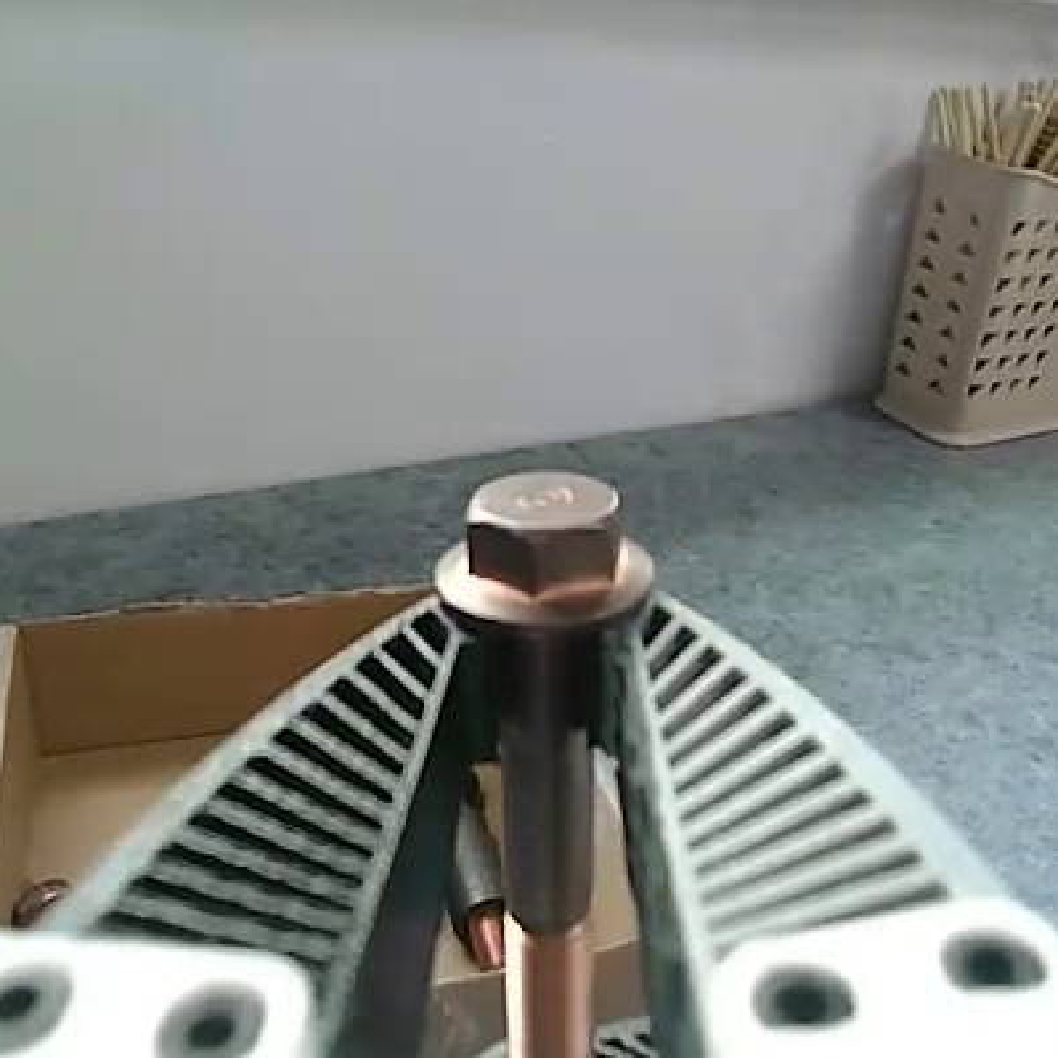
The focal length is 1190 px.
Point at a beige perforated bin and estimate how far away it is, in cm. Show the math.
Location: (1024, 274)
Endpoints: (999, 438), (1050, 177)
Size in pixels = sqrt((1050 - 999)^2 + (438 - 177)^2) = 266 px
Real size: about 15.6 cm
Depth = focal length * real size / size in pixels = 1190 * 15.6 / 266 = 69.8 cm
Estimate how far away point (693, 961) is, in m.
0.079
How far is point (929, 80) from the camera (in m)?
0.652
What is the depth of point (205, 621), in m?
0.371
